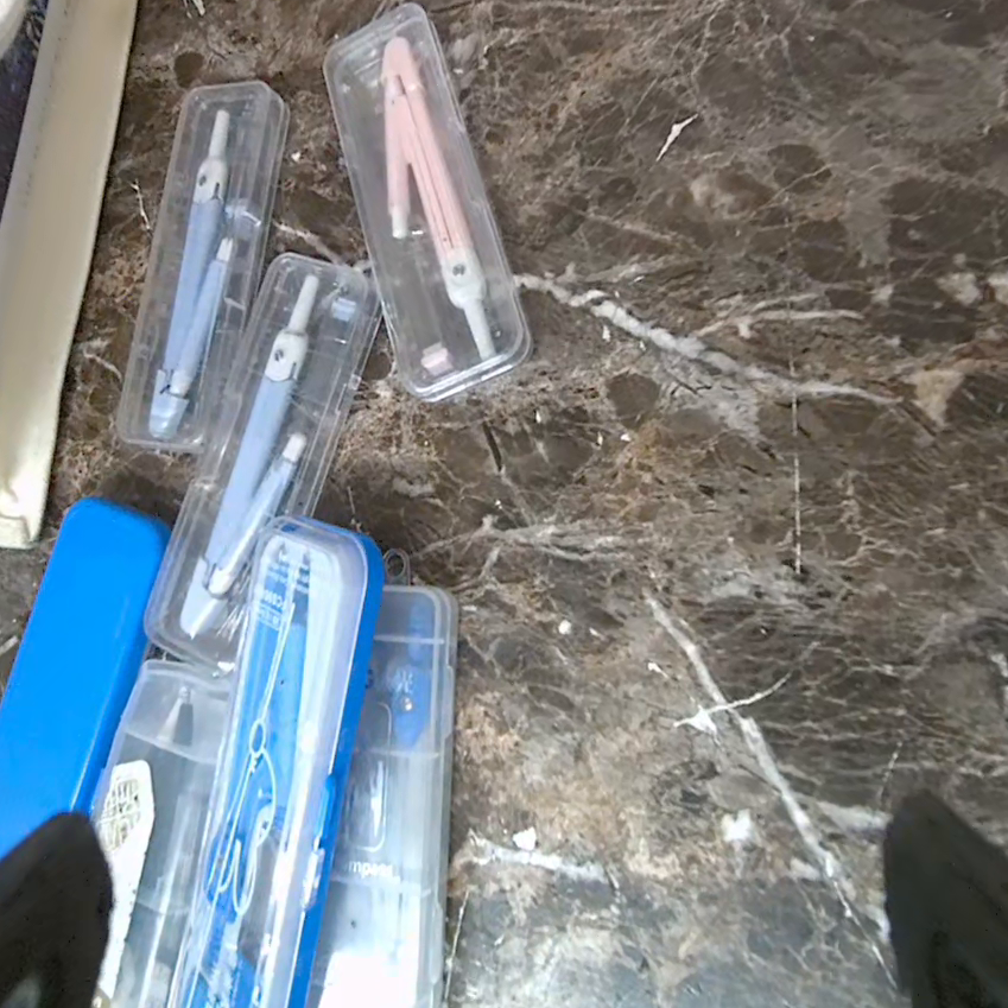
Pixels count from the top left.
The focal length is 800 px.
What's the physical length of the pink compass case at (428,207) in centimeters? Somewhere around 14.0cm.
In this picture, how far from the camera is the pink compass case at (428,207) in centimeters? Roughly 27.8cm from the viewpoint.
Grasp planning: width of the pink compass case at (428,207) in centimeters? Around 4.7cm across.
